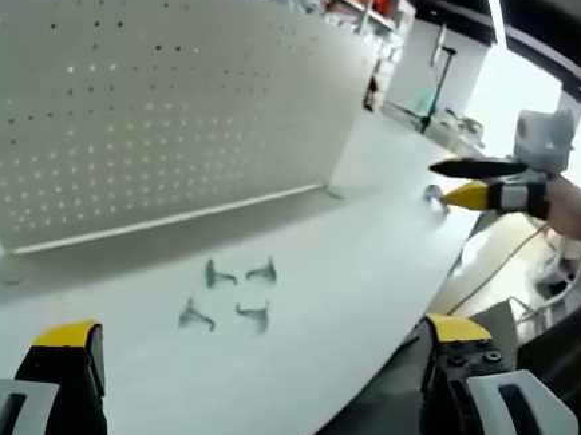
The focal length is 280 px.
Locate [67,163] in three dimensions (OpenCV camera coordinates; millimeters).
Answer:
(-273, -61, 268)

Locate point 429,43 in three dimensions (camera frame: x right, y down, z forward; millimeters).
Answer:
(2713, -3126, 4140)

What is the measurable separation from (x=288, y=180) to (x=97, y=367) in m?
0.553

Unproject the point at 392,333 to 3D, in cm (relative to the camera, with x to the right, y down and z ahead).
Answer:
(16.5, 18.6, 40.6)

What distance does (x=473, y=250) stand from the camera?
7.633 ft

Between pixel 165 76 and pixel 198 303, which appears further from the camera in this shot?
pixel 198 303

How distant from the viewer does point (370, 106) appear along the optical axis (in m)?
2.030

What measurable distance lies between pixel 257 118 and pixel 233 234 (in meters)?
0.200

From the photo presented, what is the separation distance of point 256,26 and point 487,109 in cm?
537.6

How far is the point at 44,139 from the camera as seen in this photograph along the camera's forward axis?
0.228 metres

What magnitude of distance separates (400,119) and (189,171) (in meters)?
2.085

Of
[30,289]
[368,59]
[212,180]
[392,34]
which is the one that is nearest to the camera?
[30,289]

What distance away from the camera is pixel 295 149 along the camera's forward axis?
55.7 centimetres

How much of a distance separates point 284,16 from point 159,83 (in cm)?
20.8

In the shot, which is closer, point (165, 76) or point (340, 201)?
point (165, 76)

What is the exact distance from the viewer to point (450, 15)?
12.369 feet

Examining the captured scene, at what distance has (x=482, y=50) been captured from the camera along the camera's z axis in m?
3.701

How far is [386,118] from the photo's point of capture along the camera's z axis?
6.165 feet

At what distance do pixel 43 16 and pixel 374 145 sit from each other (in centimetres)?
122.3

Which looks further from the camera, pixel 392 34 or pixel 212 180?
pixel 392 34

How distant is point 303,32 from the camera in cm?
38.3

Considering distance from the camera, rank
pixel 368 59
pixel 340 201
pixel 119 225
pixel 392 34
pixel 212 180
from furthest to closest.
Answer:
1. pixel 392 34
2. pixel 340 201
3. pixel 368 59
4. pixel 212 180
5. pixel 119 225

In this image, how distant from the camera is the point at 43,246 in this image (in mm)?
300
